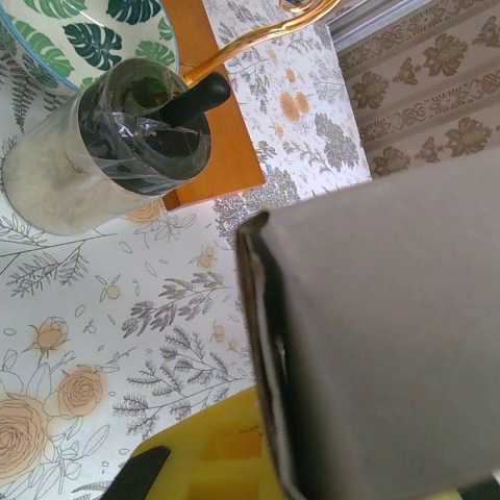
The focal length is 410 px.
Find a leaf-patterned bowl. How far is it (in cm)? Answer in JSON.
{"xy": [66, 42], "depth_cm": 27.2}
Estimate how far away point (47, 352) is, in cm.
23.2
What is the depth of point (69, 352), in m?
0.242
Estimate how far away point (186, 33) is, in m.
0.364
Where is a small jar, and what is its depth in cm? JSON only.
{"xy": [98, 160], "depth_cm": 18.4}
